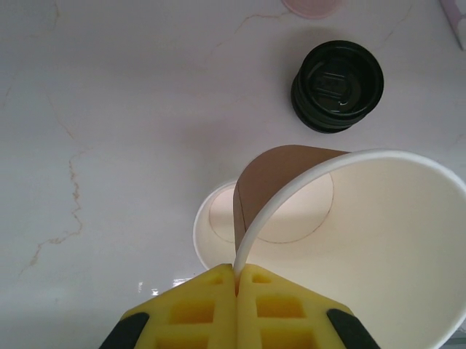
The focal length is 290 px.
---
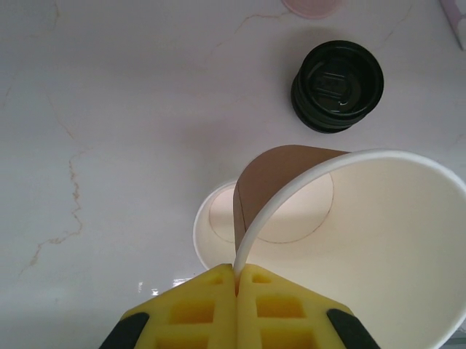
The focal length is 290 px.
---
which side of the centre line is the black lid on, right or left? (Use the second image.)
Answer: right
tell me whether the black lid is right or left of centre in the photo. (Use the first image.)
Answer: right
